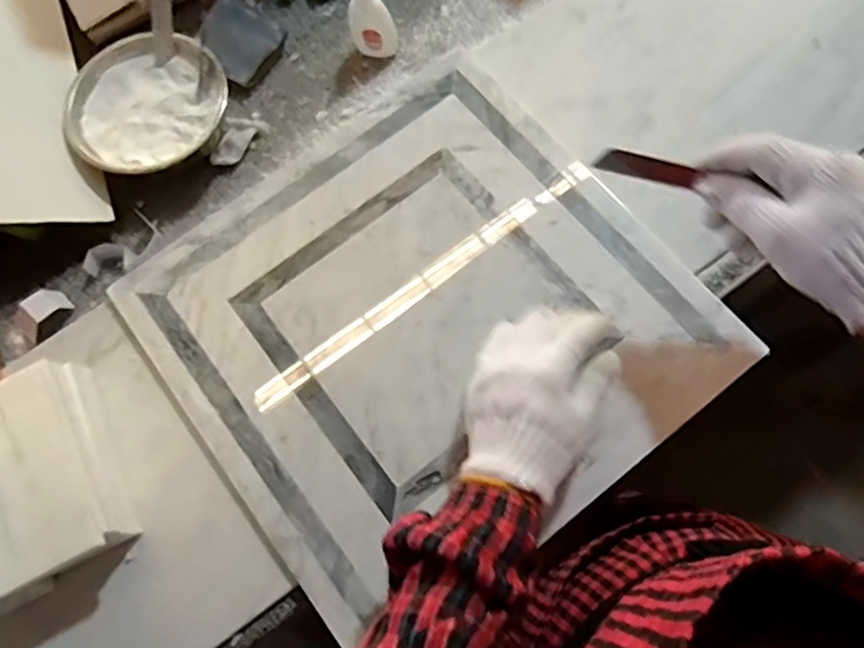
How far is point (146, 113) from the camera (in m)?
0.562
